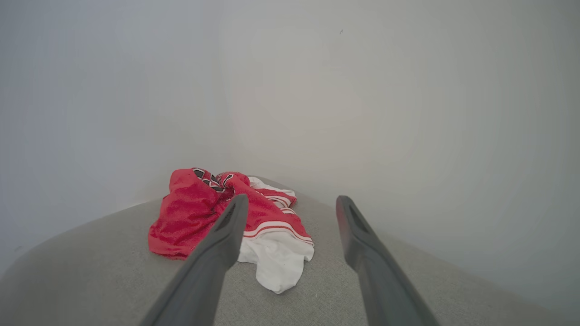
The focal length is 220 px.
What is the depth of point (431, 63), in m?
0.368
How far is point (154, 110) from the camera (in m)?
0.807
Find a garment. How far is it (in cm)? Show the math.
Pixel: (200, 213)
Edges: (162, 201), (314, 250)
Size in pixels = sqrt((314 - 162)**2 + (250 - 201)**2) = 160 px
Actual size ~ 24.7 cm
Depth = focal length * actual size / size in pixels = 220 * 24.7 / 160 = 34.0 cm
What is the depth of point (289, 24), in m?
0.532
